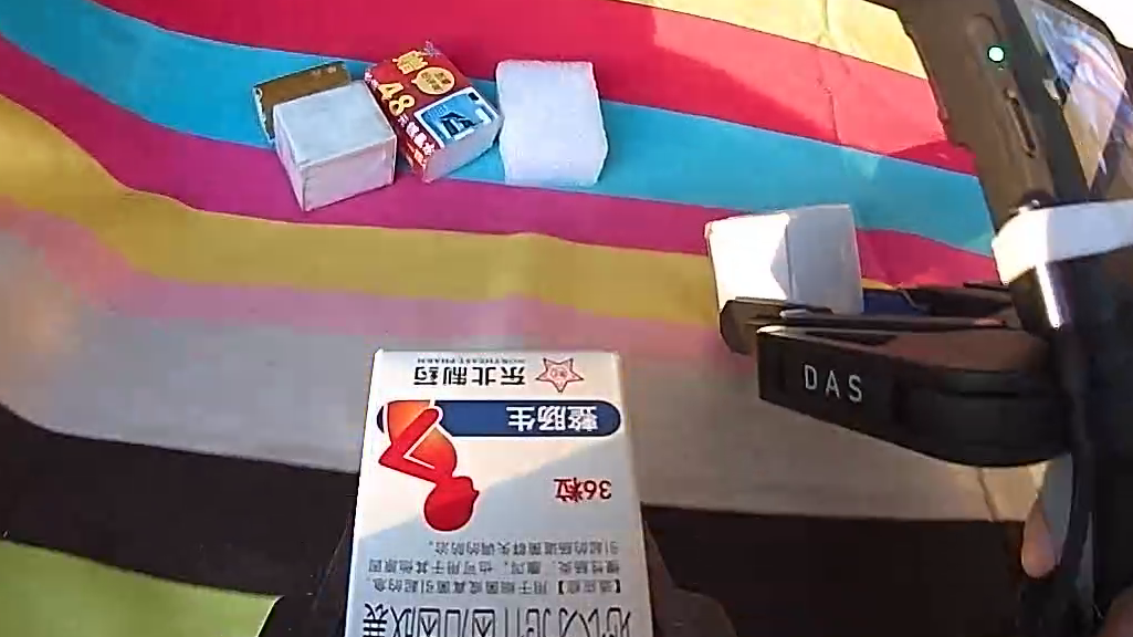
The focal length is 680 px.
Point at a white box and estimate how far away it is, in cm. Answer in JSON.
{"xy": [336, 138], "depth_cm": 27.4}
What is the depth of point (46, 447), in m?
0.188
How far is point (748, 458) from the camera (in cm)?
19.9
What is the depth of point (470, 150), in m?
0.304
